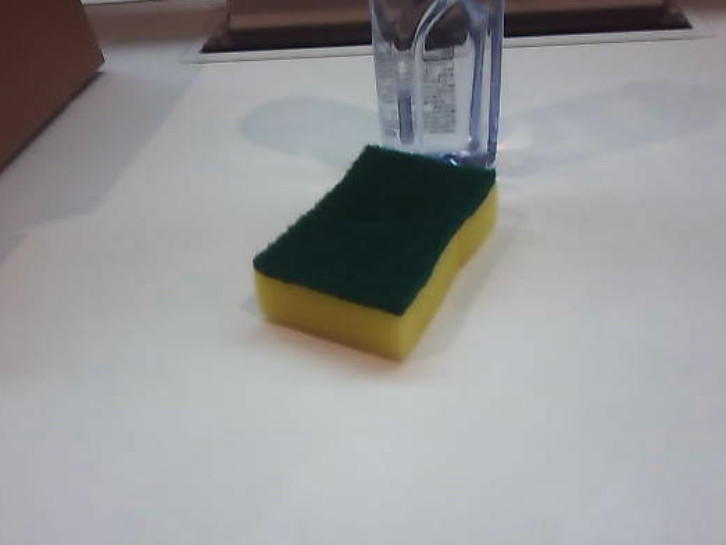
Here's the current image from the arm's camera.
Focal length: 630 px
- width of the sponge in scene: 7.0 centimeters
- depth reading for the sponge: 24.8 centimeters
